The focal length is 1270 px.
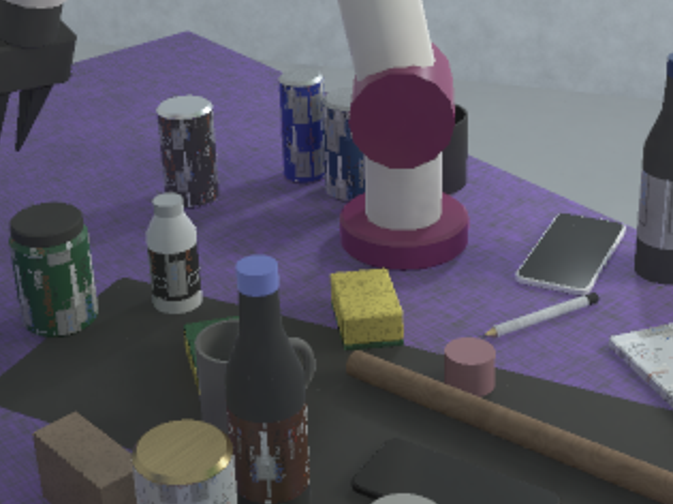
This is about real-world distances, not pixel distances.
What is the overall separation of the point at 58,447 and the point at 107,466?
50 millimetres

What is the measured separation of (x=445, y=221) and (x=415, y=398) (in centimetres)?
29.4

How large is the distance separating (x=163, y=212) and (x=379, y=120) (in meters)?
0.236

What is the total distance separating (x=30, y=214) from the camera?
1238 mm

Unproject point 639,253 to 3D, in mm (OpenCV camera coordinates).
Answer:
(303, 0, 1330)

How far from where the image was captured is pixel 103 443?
1.001 metres

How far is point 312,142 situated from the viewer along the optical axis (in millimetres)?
1521

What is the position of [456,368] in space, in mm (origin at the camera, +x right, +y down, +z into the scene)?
(104, 102, 1151)

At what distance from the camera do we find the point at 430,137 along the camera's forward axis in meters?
1.293

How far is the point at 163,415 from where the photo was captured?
1144mm

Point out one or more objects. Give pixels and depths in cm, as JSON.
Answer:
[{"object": "cylinder", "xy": [471, 366], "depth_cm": 114.5}]

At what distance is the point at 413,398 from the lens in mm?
1143

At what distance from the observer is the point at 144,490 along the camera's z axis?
0.910 m

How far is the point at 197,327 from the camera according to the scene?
1.217 metres
